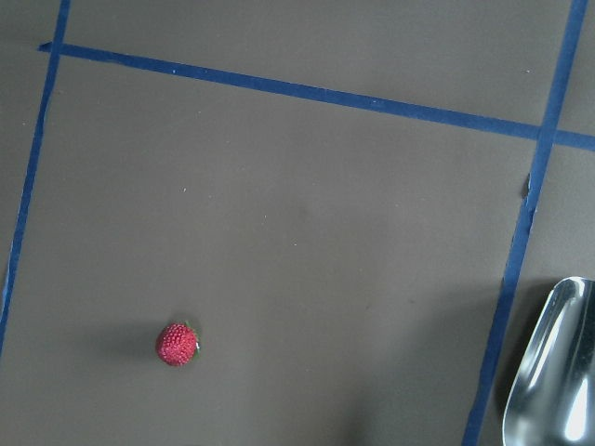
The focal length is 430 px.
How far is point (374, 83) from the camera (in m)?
0.321
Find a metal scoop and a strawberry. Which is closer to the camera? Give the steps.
Metal scoop: at (550, 408), depth ≈ 28.1 cm
Strawberry: at (177, 346), depth ≈ 32.4 cm
Depths: 28.1 < 32.4
Closer: metal scoop
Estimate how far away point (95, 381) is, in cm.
36.6
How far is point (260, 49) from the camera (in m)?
0.336
